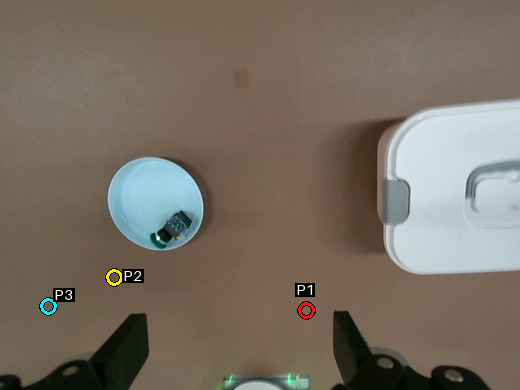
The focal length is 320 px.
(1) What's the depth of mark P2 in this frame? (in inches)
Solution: ~26.4 inches
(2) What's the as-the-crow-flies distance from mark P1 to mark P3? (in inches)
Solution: ~22.7 inches
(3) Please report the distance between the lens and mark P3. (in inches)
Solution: ~27.6 inches
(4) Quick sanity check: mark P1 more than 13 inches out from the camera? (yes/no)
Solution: yes
